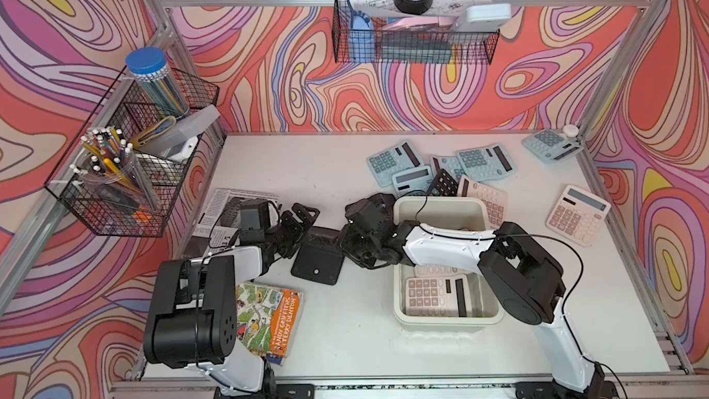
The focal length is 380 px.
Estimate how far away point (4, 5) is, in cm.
55.6
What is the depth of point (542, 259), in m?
0.56
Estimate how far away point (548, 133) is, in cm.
121.5
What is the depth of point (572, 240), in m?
0.98
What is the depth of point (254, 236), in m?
0.76
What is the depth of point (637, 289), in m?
0.93
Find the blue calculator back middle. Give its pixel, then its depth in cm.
(480, 163), 111.4 cm
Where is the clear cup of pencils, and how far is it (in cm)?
(106, 160), 57.0 cm
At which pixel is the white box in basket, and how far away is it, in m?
(492, 15), 0.718 m
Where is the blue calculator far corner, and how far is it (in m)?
(547, 145), 1.170 m
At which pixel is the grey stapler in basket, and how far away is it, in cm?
(180, 142), 73.3 cm
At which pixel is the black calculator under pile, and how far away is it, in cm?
(446, 183), 102.4 cm
